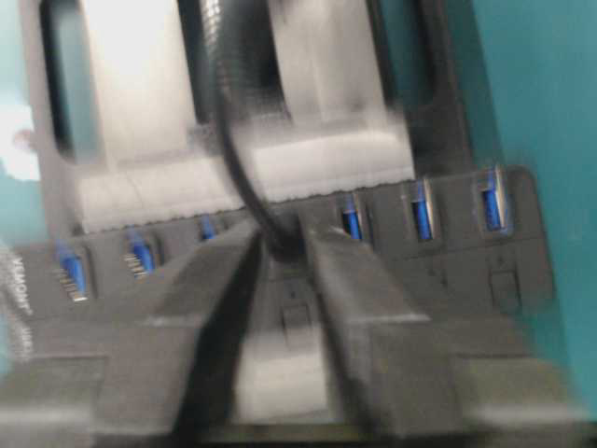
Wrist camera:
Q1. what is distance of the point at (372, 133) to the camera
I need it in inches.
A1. 7.1in

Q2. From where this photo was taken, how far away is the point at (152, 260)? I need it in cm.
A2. 17.8cm

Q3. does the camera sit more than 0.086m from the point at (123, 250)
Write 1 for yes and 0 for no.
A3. 1

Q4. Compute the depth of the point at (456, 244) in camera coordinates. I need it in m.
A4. 0.180m

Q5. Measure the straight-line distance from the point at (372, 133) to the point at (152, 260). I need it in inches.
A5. 3.0in

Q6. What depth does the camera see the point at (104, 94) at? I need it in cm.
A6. 20.5cm

